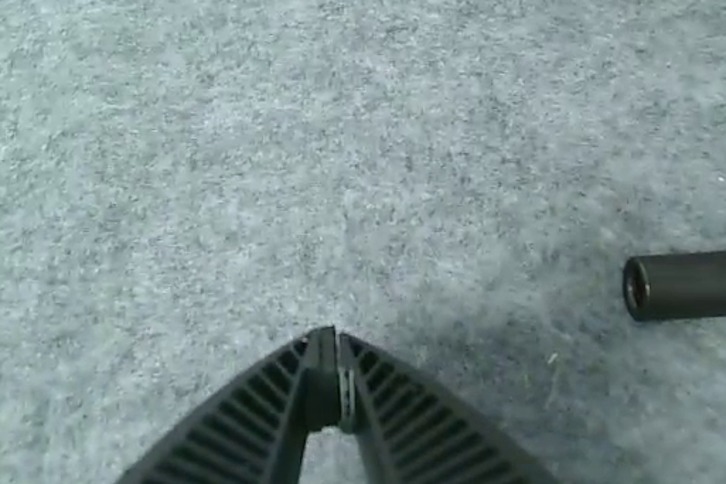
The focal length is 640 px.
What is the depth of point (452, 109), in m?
0.222
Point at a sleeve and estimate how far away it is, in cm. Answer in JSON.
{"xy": [702, 285], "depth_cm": 16.8}
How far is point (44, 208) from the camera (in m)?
0.218
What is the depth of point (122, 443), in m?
0.178
